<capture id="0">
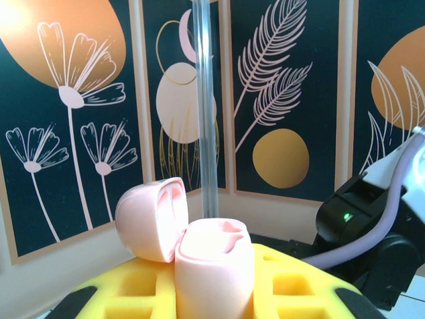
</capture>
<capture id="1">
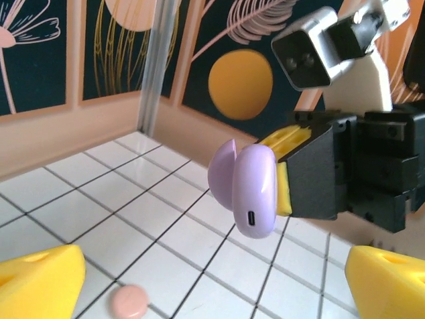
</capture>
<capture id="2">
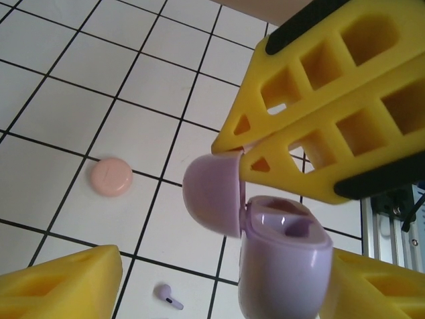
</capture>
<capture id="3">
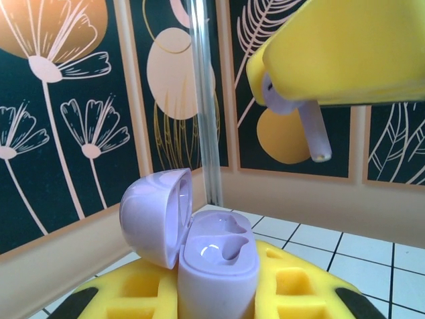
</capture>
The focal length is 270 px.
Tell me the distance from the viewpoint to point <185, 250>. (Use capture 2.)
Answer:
12.5 inches
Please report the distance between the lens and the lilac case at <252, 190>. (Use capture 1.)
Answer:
4.7 inches
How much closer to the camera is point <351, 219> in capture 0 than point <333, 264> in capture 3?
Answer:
11.7 inches
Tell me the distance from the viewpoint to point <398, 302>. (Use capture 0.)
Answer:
19.4 inches
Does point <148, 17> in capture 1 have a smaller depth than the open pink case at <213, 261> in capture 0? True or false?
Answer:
false
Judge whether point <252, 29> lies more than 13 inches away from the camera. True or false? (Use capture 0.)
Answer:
true
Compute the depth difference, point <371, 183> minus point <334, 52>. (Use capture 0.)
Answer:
-17.1 inches
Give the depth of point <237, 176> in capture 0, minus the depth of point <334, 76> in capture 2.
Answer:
32.3 inches
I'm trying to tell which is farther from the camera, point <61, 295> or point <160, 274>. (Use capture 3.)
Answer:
point <61, 295>
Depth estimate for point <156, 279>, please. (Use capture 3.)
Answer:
2.7 inches
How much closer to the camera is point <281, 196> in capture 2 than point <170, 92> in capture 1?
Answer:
16.3 inches
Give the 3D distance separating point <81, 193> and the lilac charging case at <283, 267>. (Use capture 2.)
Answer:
12.4 inches
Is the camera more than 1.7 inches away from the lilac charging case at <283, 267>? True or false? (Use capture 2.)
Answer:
true
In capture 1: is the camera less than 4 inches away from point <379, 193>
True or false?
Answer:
false
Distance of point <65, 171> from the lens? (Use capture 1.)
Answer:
22.0 inches
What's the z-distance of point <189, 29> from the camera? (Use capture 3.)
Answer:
30.6 inches
